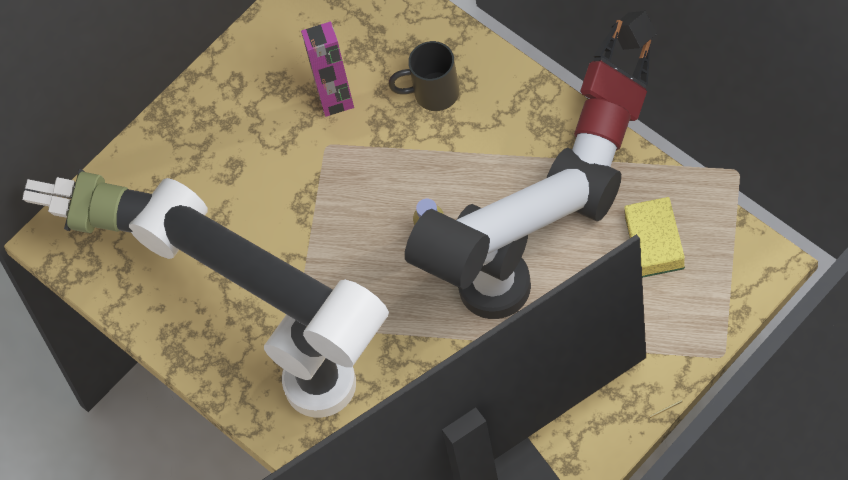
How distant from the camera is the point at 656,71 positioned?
4.39 meters

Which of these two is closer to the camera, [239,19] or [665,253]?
[665,253]

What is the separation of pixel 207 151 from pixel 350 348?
2.186 ft

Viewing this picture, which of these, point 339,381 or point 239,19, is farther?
point 239,19

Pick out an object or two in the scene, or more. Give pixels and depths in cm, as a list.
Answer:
- mug (430, 76): 394.9 cm

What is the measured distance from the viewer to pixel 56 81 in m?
3.73

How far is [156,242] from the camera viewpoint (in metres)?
3.71

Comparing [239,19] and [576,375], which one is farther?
[239,19]

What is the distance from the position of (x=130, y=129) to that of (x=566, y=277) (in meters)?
0.74

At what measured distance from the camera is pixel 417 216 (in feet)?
12.28

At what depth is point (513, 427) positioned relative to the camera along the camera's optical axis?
352.0 cm

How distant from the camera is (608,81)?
3.80 metres

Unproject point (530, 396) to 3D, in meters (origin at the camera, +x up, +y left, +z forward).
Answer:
(-0.215, -0.147, 3.471)

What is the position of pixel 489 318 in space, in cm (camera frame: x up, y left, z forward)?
(-11.7, -9.7, 374.5)

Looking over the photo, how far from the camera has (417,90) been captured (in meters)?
3.89

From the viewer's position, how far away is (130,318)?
381.2cm

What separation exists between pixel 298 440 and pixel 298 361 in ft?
0.66

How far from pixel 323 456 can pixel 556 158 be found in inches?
29.64
